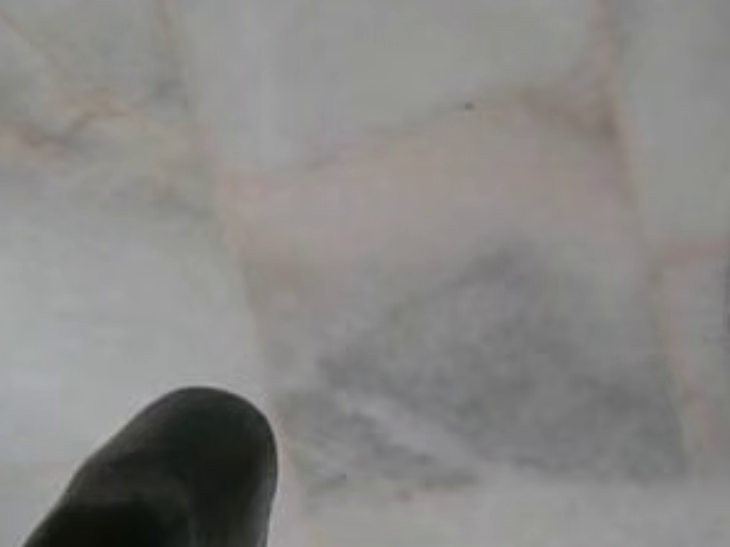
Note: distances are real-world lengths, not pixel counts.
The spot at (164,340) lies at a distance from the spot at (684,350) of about 318 mm.
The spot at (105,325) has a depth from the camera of 648 mm.
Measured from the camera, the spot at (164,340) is 639 mm away.
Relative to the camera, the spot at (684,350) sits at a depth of 578 mm.
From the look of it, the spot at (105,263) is 648 mm from the camera.
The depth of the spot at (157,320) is 640 mm.
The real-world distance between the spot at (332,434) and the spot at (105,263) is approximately 175 mm.
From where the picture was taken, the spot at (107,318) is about 647 mm away.
